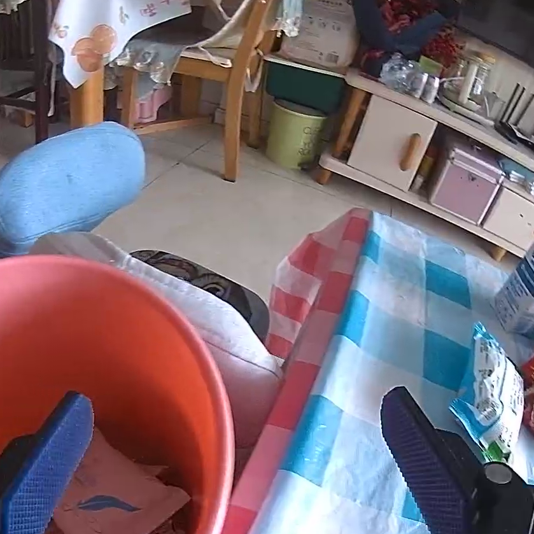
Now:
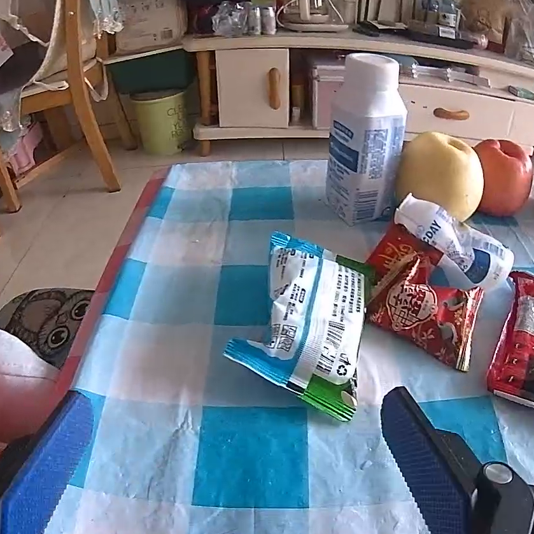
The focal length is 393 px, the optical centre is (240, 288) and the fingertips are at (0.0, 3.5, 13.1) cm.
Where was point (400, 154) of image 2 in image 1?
out of view
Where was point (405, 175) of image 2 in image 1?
out of view
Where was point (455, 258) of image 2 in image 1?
out of view
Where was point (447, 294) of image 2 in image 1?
out of view
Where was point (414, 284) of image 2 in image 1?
out of view
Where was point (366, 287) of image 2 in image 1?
[523, 388]
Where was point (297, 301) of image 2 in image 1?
[494, 385]
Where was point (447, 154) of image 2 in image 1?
out of view
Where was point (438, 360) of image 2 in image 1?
out of view
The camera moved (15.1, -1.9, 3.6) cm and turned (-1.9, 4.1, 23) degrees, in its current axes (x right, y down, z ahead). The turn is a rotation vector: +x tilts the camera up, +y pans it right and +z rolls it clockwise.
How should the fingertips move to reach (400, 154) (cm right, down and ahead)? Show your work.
In image 1: out of view, so can't triangulate
Depth ≈ 28.0 cm
Right of the camera ≈ 12.7 cm
Down from the camera ≈ -10.6 cm
From the fingertips = (right, down, depth) − fingertips = (12.7, -10.6, 28.0) − (0.0, 3.5, 13.1) = (12.7, -14.1, 14.9) cm
Is that point where the fingertips would close? no
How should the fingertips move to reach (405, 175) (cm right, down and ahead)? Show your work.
In image 1: out of view, so can't triangulate
Depth ≈ 28.4 cm
Right of the camera ≈ 13.1 cm
Down from the camera ≈ -8.9 cm
From the fingertips = (right, down, depth) − fingertips = (13.1, -8.9, 28.4) − (0.0, 3.5, 13.1) = (13.1, -12.4, 15.3) cm
Is that point where the fingertips would close? no
